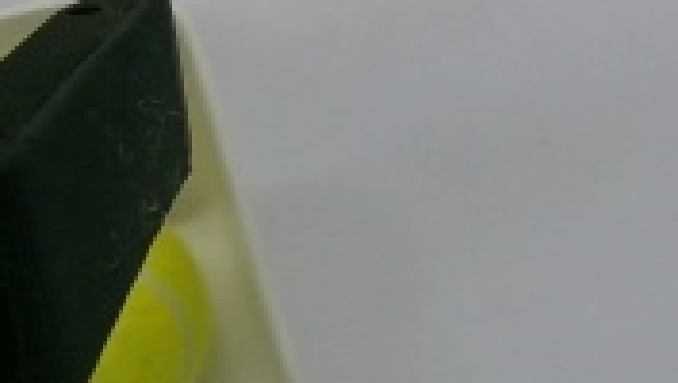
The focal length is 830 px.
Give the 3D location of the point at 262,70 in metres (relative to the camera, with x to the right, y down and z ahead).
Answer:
(-0.027, -0.045, 0.311)

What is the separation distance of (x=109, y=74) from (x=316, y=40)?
235mm

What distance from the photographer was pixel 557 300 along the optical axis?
262 millimetres

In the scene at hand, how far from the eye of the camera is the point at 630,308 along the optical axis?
0.26 metres

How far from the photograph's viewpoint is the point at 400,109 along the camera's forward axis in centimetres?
30.1

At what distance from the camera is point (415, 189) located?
0.932ft

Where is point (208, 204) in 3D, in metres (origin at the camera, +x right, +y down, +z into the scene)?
(-0.041, 0.004, 0.279)

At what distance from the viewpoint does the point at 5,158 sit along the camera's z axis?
72 mm

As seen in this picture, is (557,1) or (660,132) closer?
(660,132)

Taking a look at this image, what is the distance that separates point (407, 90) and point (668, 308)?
11.8 centimetres

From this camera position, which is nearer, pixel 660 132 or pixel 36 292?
pixel 36 292

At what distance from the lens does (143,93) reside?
0.09 m

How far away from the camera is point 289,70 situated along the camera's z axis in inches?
12.23

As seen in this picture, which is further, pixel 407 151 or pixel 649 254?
pixel 407 151

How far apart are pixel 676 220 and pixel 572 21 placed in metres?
0.09

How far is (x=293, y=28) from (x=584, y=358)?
0.16m

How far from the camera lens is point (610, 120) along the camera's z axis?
294mm

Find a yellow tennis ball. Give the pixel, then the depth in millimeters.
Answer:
[151, 361], 206 millimeters
